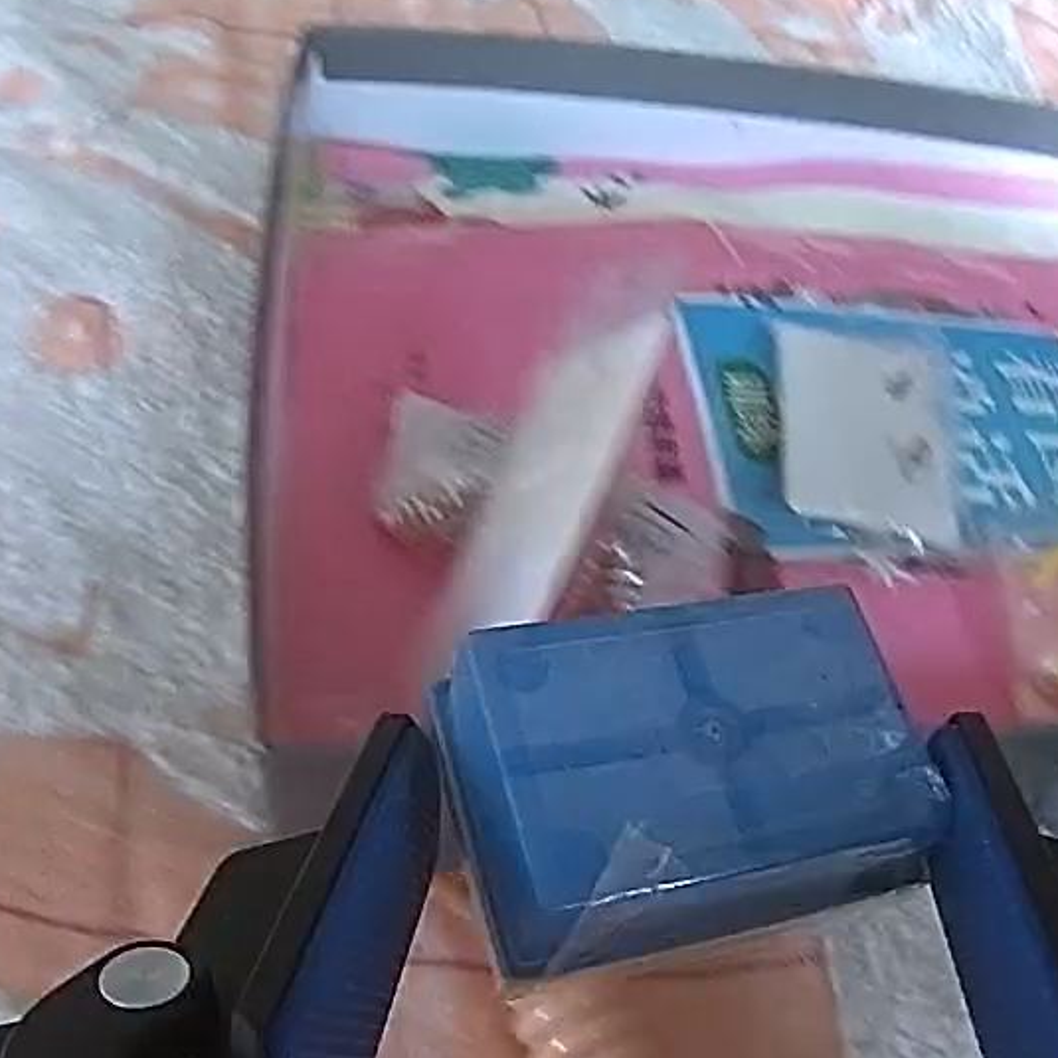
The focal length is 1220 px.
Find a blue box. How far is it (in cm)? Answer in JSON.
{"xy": [657, 780], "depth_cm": 10.4}
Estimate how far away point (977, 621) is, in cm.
26.0
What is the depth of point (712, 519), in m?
0.242
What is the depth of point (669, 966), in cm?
18.9
